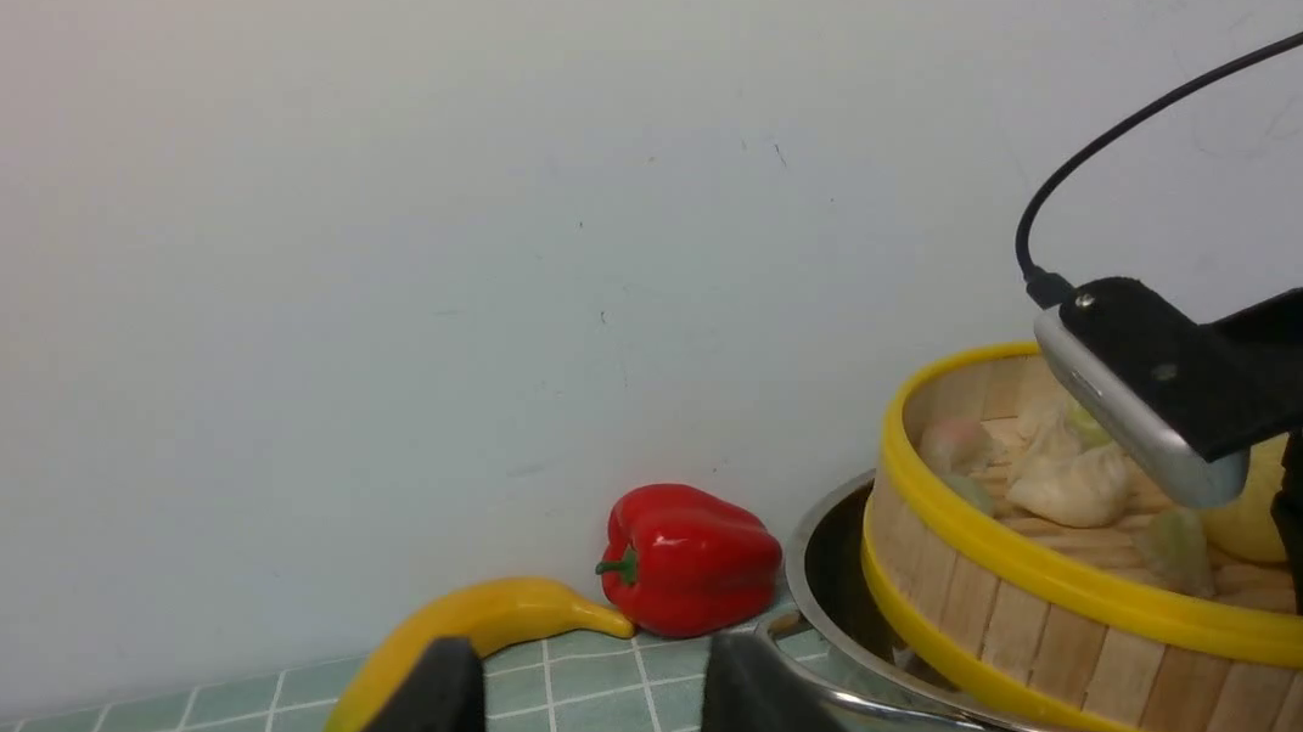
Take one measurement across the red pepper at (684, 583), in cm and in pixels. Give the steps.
Physical size ≈ 7.9 cm
Edge pixels: (671, 636), (707, 494)
Size in the image = √((707 − 671)² + (636 − 494)²) = 146 px
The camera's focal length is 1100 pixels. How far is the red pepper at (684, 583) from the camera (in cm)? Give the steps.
Distance from the camera = focal length × physical size / size in the image = 1100 × 7.9 / 146 = 59.5 cm
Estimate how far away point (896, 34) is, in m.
0.537
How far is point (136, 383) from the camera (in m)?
0.579
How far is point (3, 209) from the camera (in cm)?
54.0
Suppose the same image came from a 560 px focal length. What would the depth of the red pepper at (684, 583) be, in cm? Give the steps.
Distance from the camera = focal length × physical size / size in the image = 560 × 7.9 / 146 = 30.3 cm
